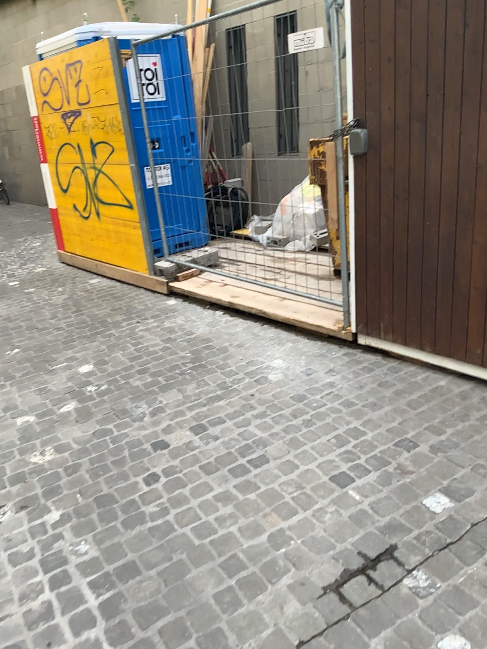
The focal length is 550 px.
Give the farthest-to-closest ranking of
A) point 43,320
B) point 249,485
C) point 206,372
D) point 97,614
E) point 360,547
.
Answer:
point 43,320 > point 206,372 > point 249,485 > point 360,547 > point 97,614

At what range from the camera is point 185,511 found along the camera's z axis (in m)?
2.24

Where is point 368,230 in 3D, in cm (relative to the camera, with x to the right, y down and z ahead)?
(72, -54, 316)

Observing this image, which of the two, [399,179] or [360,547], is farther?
[399,179]

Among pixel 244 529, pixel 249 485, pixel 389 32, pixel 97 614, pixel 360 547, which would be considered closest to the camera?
pixel 97 614

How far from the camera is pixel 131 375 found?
350 centimetres

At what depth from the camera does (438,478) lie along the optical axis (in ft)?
7.46

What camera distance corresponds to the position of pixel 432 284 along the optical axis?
2.96 m

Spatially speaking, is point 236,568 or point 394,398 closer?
point 236,568

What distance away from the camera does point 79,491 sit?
95.7 inches

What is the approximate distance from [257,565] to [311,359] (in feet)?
5.43

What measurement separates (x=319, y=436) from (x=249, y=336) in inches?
53.7

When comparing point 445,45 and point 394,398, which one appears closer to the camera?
point 445,45

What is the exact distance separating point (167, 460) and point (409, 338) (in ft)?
5.11

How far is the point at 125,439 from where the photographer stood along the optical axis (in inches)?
110

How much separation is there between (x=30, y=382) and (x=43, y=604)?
187 cm

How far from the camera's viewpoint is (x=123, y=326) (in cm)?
432

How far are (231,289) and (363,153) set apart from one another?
1.76m

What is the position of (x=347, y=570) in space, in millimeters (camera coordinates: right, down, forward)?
(355, 838, 1882)

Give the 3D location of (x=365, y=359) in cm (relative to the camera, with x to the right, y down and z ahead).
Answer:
(74, 21, 334)

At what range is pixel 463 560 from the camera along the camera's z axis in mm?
1881

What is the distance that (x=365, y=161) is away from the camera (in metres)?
3.01

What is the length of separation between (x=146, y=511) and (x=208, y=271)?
2987 mm
